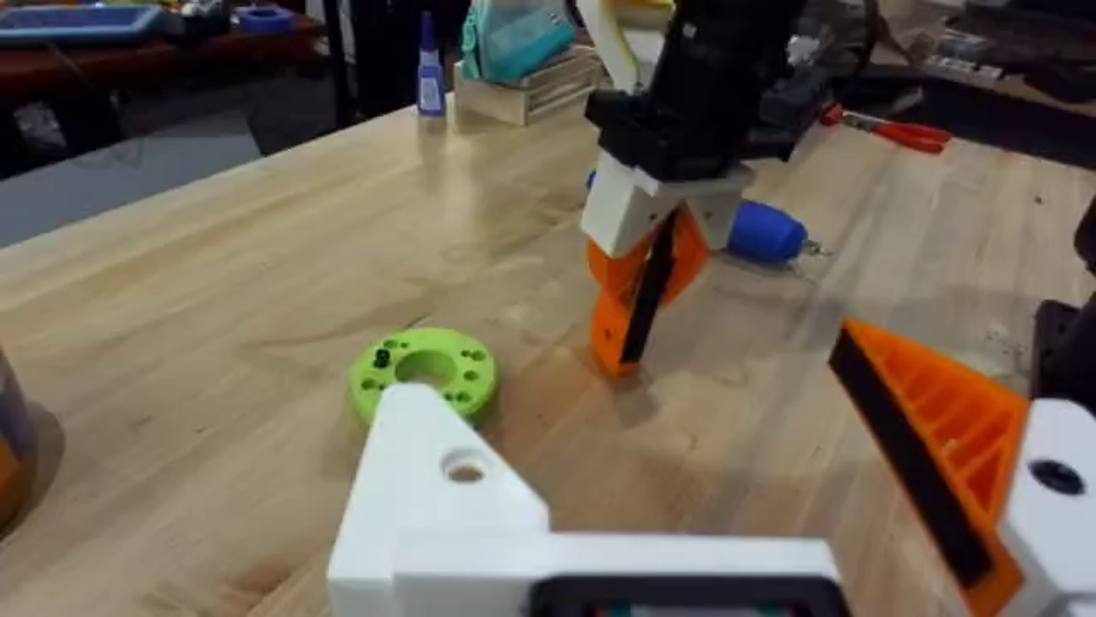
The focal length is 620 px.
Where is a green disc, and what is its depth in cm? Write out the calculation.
Pixel: (435, 357)
Edge pixels: (351, 374), (495, 376)
Apparent size = sqrt((495 - 351)**2 + (376 - 374)**2) = 144 px
True size ~ 8.7 cm
Depth = focal length * true size / apparent size = 620 * 8.7 / 144 = 37.5 cm
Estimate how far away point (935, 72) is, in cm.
111.6
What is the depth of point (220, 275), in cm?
49.1
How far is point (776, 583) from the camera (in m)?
0.082
